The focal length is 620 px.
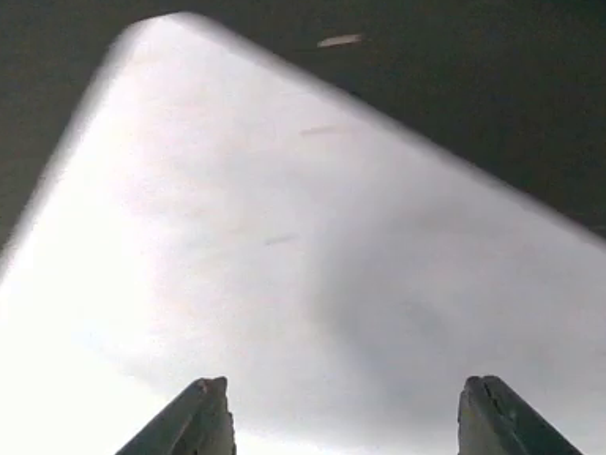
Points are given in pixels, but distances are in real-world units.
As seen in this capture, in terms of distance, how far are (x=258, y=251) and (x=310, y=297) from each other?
0.047ft

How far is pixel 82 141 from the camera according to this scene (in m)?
0.131

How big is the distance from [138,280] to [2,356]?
3.3cm

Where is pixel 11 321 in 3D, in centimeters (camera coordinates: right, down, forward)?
(-6.1, 2.0, 13.3)

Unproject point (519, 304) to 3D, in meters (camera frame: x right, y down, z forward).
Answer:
(0.045, 0.016, 0.127)

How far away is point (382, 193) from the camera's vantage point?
0.420ft

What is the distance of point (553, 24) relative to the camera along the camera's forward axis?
124mm

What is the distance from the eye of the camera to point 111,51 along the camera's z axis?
12.9 cm

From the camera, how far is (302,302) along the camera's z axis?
0.426 ft

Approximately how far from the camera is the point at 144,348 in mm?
132

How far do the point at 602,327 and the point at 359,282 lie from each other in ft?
0.169

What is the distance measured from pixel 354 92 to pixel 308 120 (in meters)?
0.011

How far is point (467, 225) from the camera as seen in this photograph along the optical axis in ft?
0.418

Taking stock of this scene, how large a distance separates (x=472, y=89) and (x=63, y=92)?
3.37 inches

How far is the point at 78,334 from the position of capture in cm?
13.2

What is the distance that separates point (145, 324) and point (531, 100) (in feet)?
0.305

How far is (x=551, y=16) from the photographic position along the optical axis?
0.408 feet

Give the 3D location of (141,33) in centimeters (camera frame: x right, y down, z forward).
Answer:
(-3.4, -4.1, 12.9)
